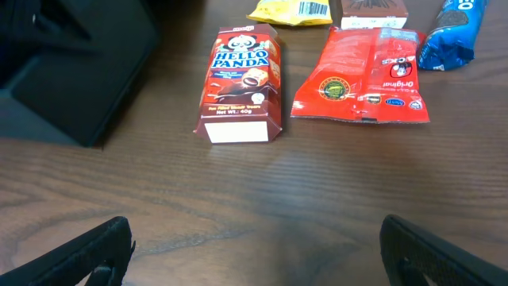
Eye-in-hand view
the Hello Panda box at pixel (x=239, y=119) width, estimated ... 7.1 centimeters
